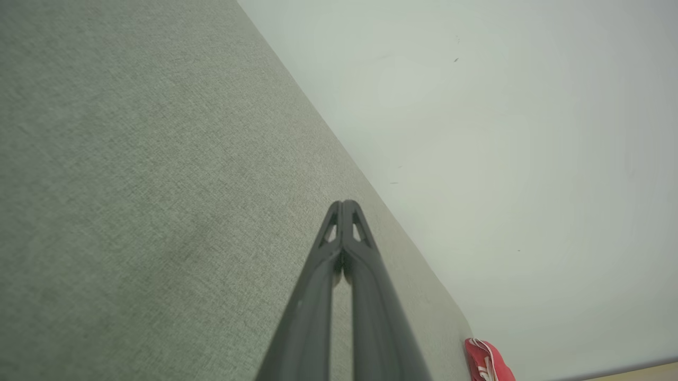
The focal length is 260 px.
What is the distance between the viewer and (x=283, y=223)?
0.774ft

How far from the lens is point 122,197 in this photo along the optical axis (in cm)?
13.9

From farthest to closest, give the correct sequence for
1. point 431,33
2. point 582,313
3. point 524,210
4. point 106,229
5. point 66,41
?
point 582,313 > point 524,210 > point 431,33 > point 66,41 > point 106,229

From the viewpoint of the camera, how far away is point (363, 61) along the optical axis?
1.671 ft

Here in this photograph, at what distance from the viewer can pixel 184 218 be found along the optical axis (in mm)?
163

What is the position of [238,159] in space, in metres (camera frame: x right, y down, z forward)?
(-0.090, -0.037, 0.226)

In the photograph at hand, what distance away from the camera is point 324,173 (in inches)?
14.33

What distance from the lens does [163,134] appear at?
0.176 m

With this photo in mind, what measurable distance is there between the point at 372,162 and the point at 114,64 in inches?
19.96

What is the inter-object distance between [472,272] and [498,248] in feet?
0.361

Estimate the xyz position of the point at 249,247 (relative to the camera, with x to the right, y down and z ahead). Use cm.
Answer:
(-6.9, 3.6, 19.5)

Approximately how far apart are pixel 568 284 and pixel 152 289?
1.040m

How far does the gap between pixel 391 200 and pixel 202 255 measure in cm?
55.1

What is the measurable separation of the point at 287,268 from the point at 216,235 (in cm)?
6.7

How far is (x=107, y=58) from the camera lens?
16.5 centimetres

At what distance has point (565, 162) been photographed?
569 millimetres

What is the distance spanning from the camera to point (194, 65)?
236 millimetres

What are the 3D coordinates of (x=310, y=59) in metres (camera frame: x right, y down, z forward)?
(-0.060, -0.288, 0.516)

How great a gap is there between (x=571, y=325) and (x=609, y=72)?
2.640ft

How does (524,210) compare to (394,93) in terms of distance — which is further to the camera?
(524,210)

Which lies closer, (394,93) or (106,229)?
(106,229)

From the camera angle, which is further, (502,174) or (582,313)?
(582,313)

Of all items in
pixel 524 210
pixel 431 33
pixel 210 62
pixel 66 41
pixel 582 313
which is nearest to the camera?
pixel 66 41
